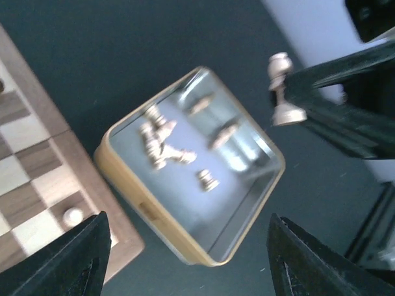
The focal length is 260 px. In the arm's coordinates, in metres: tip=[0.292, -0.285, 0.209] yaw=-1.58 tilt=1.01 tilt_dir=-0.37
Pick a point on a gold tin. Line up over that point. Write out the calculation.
Gold tin: at (173, 244)
Going straight down, the gripper lands at: (93, 252)
Error right in the image ≈ 0.082 m
Error up in the image ≈ 0.012 m
Image right, in the arm's axes = (cos(yaw), sin(yaw)) = (cos(-1.58), sin(-1.58)) = (-0.009, -1.000)
Image up, in the arm's axes = (-sin(yaw), cos(yaw)) = (1.000, -0.009)
Move = error right * image right + error up * image up = 0.082 * (-0.009, -1.000) + 0.012 * (1.000, -0.009) = (0.011, -0.082) m
New position = tip + move = (0.292, -0.285) + (0.011, -0.082) = (0.303, -0.367) m
Distance to move = sqrt(0.011^2 + (-0.082)^2) = 0.083 m
Lined up before the move (within 0.02 m)? 0.083 >= 0.02, so no
